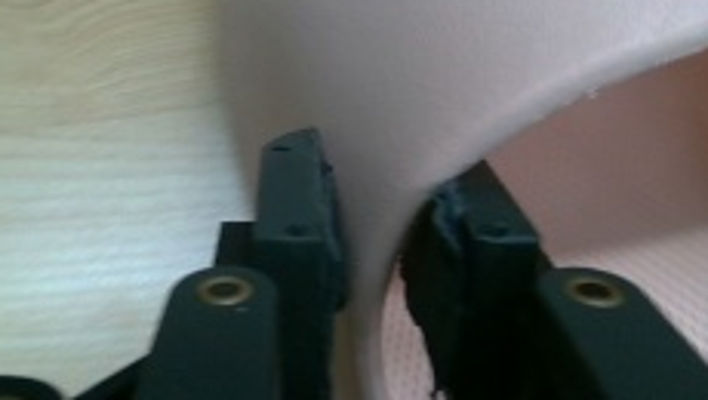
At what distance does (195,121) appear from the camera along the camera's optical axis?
159 millimetres

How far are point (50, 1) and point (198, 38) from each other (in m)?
0.04

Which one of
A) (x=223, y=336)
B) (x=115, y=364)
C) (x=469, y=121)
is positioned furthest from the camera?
(x=115, y=364)

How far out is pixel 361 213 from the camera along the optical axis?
0.310 feet

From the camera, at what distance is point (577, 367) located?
6.4 cm

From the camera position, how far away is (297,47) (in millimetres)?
116

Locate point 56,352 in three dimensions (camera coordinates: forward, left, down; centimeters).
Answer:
(13.9, 6.4, 3.3)

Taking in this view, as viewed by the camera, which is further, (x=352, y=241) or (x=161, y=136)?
(x=161, y=136)

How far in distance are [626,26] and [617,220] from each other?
0.262ft

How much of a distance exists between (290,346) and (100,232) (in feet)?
0.28

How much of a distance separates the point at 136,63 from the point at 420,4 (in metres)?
0.08

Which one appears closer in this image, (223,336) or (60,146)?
(223,336)

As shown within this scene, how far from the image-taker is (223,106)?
161 mm

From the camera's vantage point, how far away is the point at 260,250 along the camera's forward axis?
3.05 inches

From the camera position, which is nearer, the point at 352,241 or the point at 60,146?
the point at 352,241

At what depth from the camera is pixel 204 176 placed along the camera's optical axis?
0.509 ft

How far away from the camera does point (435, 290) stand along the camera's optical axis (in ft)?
0.28

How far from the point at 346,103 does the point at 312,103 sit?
0.01m

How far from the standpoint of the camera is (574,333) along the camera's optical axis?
0.07 meters

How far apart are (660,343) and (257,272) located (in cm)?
4.2

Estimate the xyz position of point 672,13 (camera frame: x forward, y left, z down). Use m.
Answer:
(0.096, -0.044, -0.026)

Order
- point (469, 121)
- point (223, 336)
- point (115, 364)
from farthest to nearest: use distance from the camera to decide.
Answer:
point (115, 364)
point (469, 121)
point (223, 336)

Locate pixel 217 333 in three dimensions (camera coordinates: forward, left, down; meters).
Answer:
(0.065, 0.013, 0.013)
